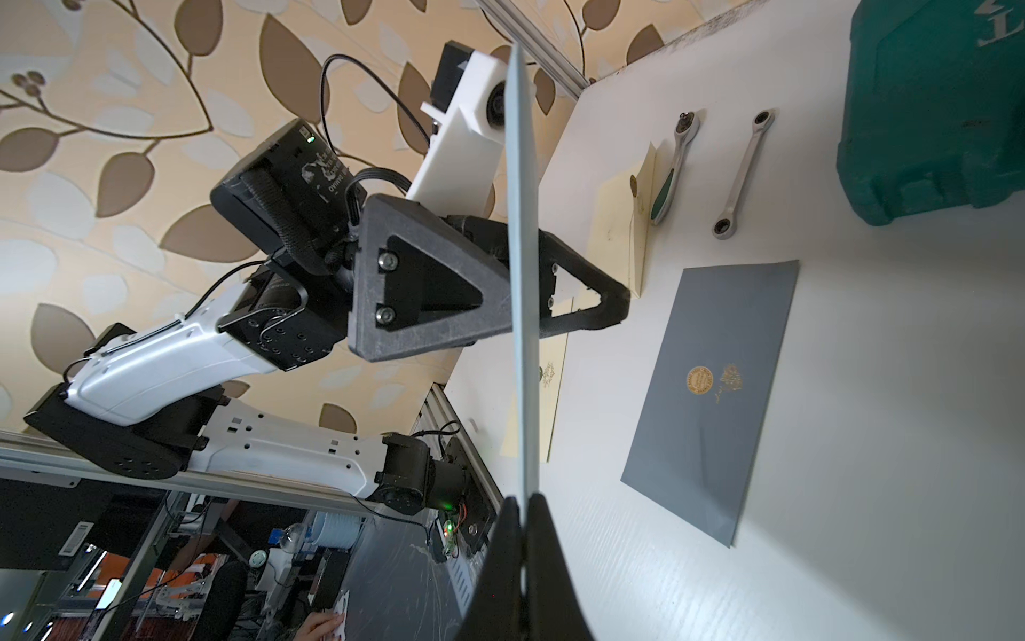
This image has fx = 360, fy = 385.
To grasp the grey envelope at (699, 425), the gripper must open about 10.3cm.
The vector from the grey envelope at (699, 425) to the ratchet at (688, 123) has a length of 35.5cm.
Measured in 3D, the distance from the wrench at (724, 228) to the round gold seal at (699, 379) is 15.1cm.
